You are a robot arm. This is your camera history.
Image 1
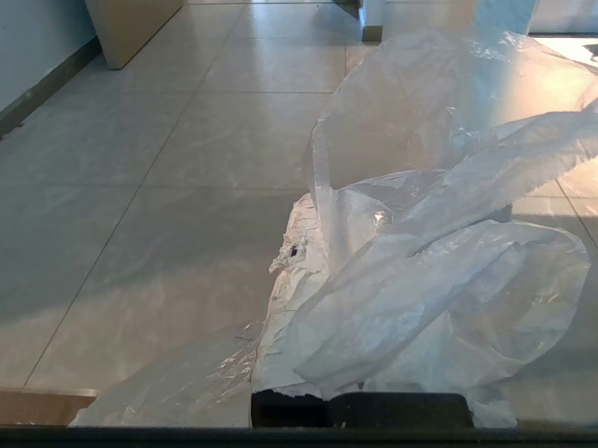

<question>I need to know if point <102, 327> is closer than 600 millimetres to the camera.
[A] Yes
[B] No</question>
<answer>B</answer>
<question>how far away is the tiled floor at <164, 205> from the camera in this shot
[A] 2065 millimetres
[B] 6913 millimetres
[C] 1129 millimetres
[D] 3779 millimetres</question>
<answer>C</answer>
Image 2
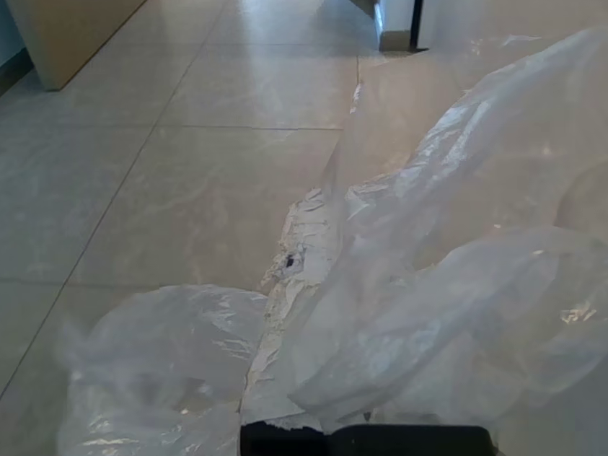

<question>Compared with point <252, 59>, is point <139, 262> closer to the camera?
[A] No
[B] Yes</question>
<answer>B</answer>
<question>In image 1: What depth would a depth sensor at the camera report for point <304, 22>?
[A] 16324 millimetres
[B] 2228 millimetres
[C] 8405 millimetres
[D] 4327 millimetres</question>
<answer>B</answer>
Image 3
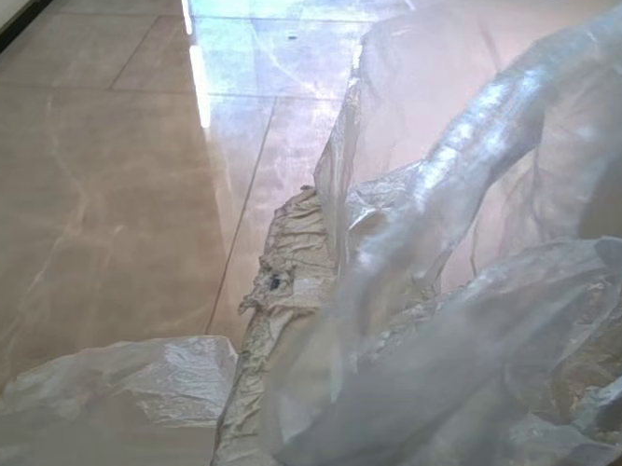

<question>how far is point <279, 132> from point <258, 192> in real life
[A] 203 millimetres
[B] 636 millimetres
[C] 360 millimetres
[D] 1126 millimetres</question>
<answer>A</answer>
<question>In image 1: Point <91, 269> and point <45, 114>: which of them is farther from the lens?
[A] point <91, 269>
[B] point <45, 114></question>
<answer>B</answer>
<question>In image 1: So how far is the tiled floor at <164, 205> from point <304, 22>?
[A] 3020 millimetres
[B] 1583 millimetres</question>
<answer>B</answer>
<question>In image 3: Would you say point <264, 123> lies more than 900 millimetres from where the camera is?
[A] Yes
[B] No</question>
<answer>A</answer>
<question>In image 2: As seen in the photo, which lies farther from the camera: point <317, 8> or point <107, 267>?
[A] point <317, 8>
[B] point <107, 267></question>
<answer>A</answer>
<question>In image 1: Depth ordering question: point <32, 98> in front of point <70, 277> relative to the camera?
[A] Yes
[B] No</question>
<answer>B</answer>
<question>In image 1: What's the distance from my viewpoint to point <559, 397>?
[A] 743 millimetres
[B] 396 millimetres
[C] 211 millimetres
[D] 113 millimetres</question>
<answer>A</answer>
